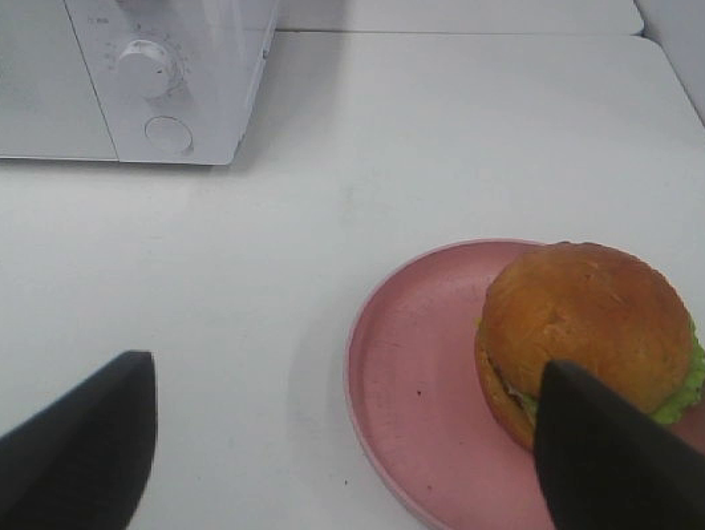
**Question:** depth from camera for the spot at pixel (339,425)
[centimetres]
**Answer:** 40.0 centimetres

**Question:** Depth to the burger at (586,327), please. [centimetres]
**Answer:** 32.4 centimetres

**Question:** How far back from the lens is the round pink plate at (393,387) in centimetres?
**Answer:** 41.1 centimetres

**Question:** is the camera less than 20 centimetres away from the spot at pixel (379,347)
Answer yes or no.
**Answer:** no

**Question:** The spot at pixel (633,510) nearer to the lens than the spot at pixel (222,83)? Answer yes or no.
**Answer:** yes

